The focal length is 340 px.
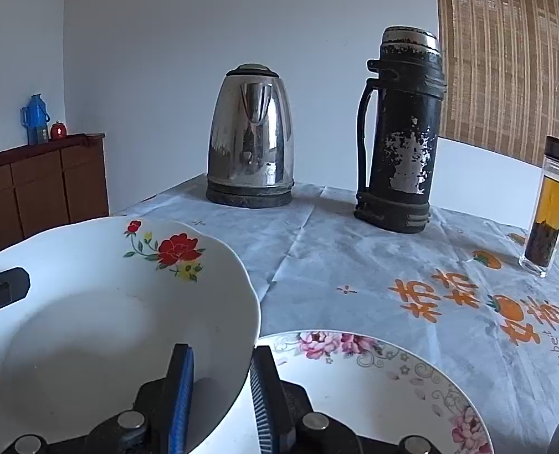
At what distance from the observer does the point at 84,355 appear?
13.5 cm

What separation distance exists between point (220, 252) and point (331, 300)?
0.591ft

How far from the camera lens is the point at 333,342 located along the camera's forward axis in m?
0.210

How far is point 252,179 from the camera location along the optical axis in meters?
0.574

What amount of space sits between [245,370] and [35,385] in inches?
4.12

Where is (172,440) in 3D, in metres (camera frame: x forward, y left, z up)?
(0.063, 0.023, -0.048)

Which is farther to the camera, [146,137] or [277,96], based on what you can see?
[146,137]

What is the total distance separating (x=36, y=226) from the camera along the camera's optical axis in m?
1.700

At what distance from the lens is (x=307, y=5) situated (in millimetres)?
1549

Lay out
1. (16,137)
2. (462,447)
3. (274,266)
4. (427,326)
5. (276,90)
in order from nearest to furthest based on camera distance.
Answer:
(462,447), (427,326), (274,266), (276,90), (16,137)

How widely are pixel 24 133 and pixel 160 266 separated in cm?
253.2

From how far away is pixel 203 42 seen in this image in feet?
5.781

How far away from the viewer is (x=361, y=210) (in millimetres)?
572

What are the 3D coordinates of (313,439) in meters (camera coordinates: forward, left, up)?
(0.066, -0.010, -0.047)

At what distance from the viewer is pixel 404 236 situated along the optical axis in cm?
51.5

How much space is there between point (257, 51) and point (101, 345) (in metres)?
1.881

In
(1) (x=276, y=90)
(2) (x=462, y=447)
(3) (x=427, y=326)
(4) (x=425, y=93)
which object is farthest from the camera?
(1) (x=276, y=90)

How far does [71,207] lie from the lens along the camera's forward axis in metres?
1.975

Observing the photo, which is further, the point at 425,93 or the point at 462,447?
the point at 425,93

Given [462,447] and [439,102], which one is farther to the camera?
[439,102]

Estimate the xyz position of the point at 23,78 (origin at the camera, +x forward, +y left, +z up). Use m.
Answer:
(1.759, 1.743, 1.151)

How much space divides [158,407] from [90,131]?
8.627ft

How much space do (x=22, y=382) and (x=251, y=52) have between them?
6.296ft
